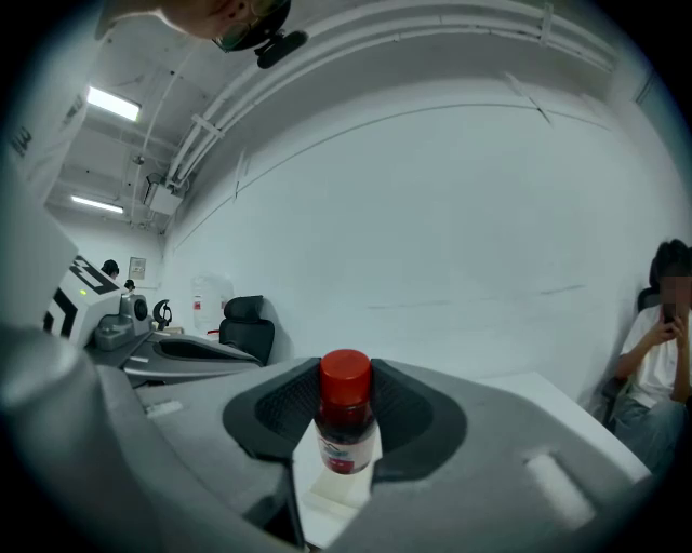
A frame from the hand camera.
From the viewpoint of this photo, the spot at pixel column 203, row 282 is 98 cm away.
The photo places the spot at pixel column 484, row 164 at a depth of 54 cm.
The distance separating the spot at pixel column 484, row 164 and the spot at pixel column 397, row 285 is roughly 72 cm.
